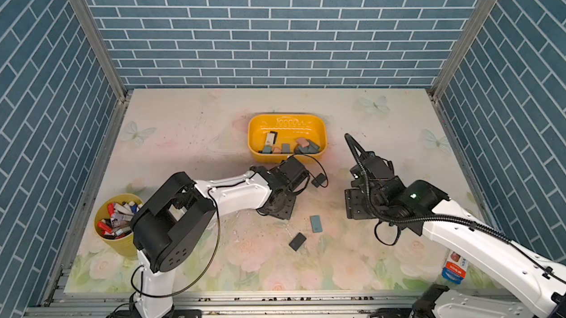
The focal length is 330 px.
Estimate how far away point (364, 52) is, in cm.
113.5
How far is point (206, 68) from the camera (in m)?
1.190
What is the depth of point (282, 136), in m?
1.112
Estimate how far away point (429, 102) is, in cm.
122.1
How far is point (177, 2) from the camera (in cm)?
98.7
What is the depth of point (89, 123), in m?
1.052
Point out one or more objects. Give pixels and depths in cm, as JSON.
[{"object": "black eraser", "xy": [321, 178], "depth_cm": 99.3}, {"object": "yellow cup of pens", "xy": [114, 225], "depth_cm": 78.1}, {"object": "teal eraser", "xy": [316, 227], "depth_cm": 90.1}, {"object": "yellow plastic storage box", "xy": [290, 127], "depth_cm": 112.4}, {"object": "black eraser", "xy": [299, 239], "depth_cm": 88.3}]
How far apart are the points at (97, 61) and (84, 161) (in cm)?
33.9
